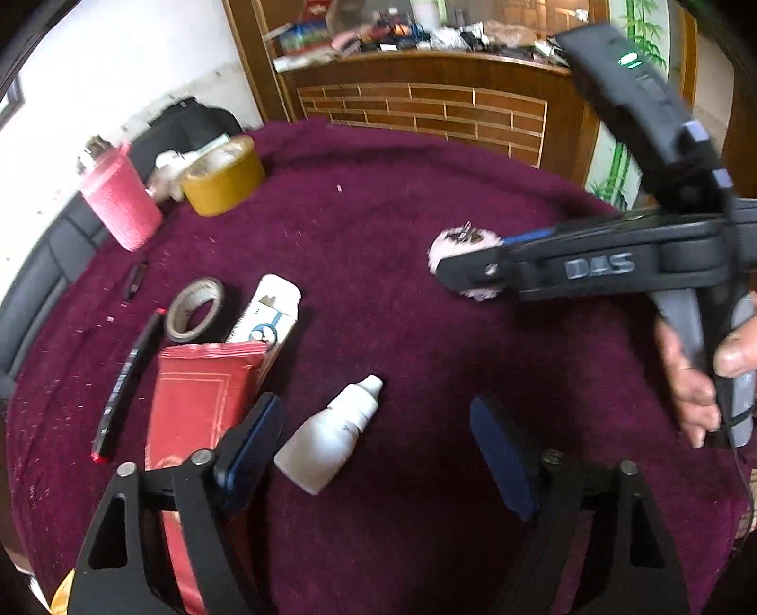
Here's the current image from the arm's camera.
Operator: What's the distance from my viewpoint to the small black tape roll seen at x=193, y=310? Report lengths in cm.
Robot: 19.4 cm
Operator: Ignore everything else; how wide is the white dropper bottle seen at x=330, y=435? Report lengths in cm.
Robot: 2.3 cm
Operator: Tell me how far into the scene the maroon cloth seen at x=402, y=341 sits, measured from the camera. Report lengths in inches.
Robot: 6.4 in
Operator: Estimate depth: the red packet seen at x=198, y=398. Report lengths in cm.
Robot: 12.3 cm
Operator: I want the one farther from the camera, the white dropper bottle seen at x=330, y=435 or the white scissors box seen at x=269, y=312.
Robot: the white scissors box
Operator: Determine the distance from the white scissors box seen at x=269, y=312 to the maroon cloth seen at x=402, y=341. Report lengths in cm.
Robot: 7.9 cm
